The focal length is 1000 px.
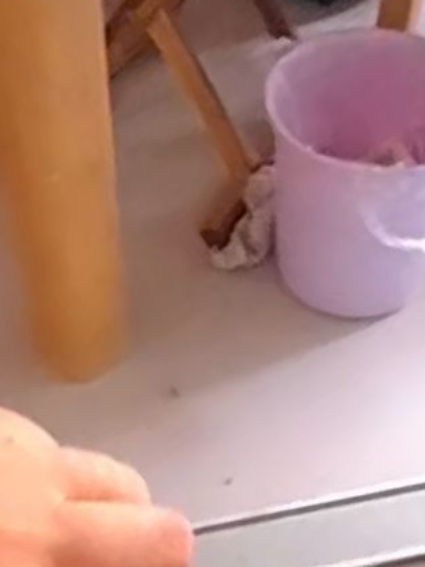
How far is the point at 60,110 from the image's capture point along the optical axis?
2.510 feet

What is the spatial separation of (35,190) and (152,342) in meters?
0.29

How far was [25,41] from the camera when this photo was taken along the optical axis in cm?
73.4

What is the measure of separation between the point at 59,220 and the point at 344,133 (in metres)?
0.35

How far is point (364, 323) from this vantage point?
1.07m

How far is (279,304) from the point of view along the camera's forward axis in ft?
3.57

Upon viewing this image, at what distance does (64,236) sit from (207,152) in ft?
1.29

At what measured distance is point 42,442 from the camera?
239 millimetres

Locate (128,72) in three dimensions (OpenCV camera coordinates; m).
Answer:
(-0.109, -0.268, 1.340)

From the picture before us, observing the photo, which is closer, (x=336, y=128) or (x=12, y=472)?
(x=12, y=472)

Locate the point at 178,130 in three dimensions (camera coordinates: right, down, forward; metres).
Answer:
(-0.041, -0.181, 1.242)

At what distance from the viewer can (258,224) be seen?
3.587 ft

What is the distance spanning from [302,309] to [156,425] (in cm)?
21.8

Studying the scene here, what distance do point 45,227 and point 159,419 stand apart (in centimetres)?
24.5

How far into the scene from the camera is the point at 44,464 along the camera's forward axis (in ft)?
0.76

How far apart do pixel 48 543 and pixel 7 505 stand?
1.2cm

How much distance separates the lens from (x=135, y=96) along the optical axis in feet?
4.25

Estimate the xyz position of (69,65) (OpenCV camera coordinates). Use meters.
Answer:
(-0.103, -0.154, 0.748)

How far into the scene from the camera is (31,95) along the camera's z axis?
757 millimetres

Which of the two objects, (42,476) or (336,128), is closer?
(42,476)
